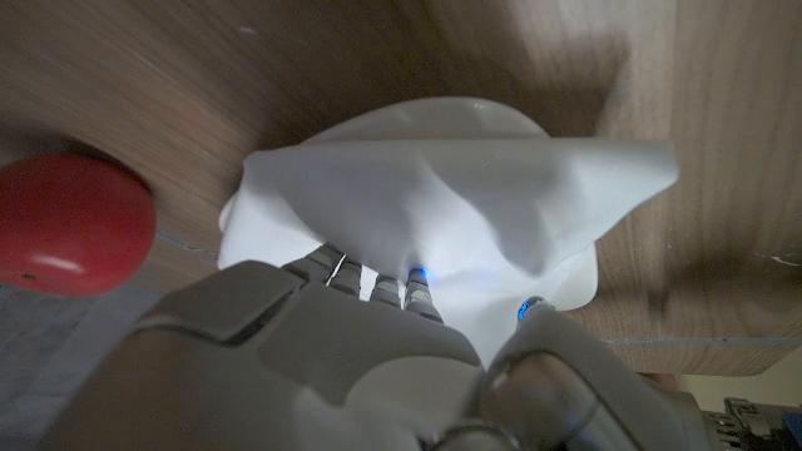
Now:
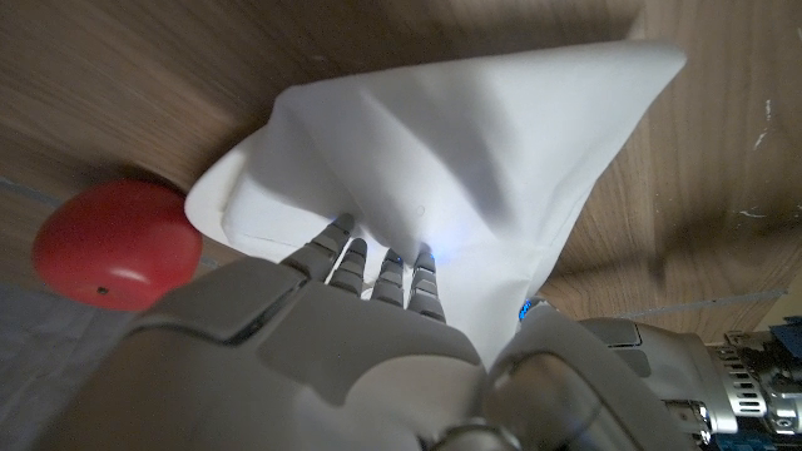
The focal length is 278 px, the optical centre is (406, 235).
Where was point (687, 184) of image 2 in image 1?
[709, 221]
